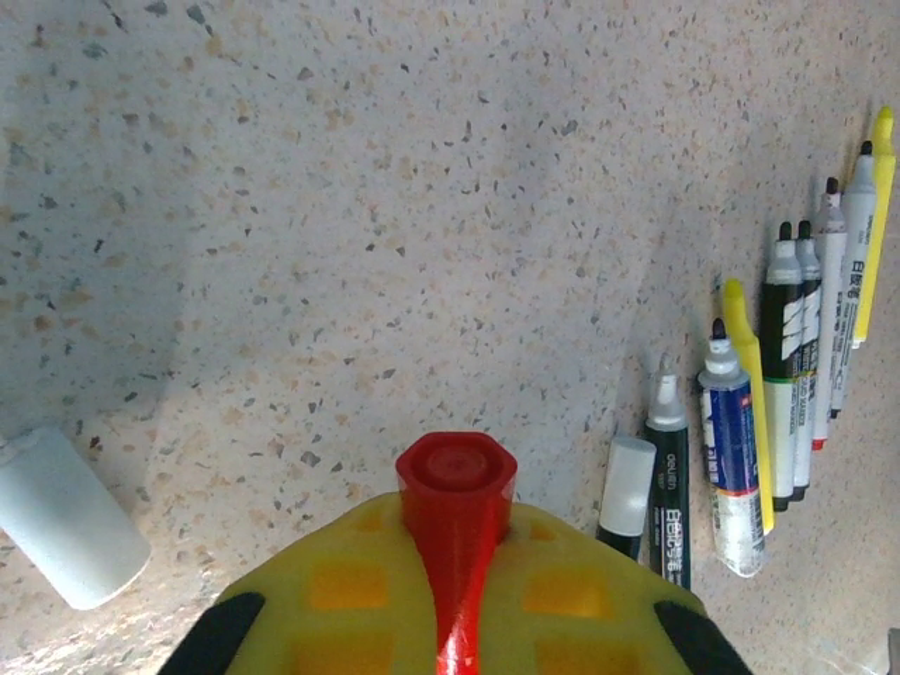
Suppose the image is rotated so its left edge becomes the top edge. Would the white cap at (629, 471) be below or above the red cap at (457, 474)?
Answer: below
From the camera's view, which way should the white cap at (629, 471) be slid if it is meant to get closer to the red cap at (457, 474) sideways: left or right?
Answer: left
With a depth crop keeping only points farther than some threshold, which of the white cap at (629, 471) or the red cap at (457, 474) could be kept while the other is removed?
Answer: the white cap
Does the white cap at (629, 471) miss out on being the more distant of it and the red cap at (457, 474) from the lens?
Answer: no
